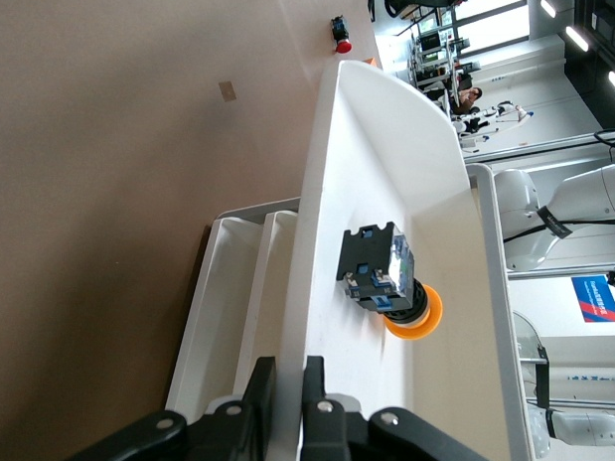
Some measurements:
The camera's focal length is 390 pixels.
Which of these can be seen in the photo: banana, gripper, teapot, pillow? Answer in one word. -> Gripper
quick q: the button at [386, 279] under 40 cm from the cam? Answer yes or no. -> yes
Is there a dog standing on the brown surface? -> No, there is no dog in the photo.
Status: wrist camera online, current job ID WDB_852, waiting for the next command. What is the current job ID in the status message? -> The current job ID is WDB_852.
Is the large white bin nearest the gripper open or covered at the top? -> Open at the top
